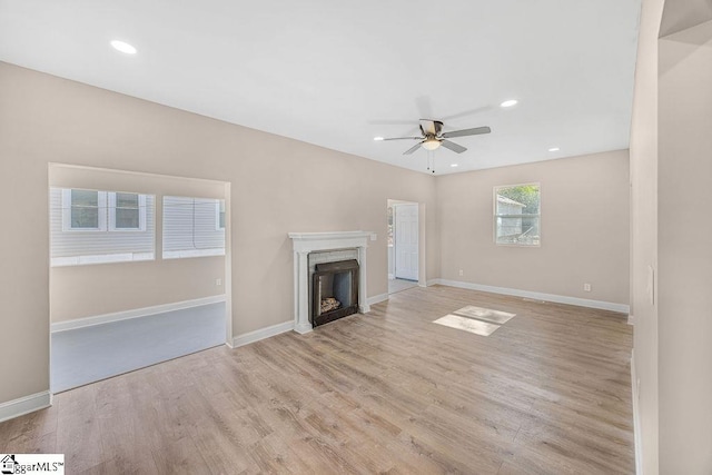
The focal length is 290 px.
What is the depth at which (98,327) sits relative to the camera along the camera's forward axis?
166 inches

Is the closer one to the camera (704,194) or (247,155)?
(704,194)

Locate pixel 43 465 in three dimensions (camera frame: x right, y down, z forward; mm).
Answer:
(-1964, 1436, 1798)

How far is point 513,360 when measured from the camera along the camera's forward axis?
3145 millimetres

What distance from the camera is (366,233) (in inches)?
195

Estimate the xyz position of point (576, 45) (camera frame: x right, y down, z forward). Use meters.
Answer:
(1.58, -1.37, 2.04)

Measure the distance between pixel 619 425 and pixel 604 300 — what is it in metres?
3.69

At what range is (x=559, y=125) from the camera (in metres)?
3.64

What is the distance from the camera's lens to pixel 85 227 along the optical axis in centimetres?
446

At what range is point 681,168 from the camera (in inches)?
33.9

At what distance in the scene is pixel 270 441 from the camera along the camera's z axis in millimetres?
2014

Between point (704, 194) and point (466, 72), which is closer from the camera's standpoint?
point (704, 194)

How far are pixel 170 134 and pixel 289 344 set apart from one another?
2785 mm

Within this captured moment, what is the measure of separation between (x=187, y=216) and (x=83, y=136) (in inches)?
121

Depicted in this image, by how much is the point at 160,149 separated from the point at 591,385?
4.83 meters

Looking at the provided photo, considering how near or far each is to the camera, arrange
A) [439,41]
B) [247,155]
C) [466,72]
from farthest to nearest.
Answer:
[247,155]
[466,72]
[439,41]

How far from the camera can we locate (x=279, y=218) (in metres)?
4.01

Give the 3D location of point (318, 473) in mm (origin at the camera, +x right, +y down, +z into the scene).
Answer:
(-228, 1445, 1750)

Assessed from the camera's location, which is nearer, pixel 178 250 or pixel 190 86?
pixel 190 86

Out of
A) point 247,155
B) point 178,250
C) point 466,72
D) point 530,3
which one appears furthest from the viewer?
point 178,250

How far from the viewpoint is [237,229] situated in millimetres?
3570

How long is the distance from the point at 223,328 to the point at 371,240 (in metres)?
2.86

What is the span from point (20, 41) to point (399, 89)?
286 centimetres
